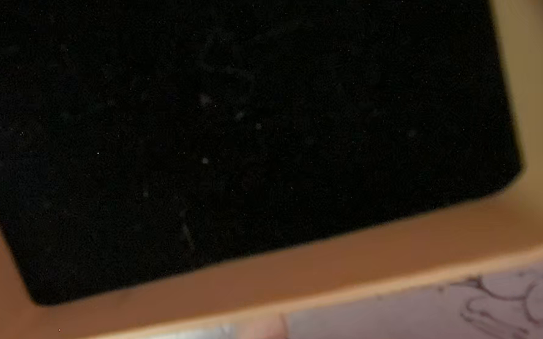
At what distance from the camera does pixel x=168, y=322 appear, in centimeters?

5.9 centimeters

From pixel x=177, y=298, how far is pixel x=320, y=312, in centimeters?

3.6 centimeters

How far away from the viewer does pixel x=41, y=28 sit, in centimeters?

6.1 centimeters

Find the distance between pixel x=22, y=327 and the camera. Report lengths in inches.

2.7 inches

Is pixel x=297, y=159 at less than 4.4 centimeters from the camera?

no

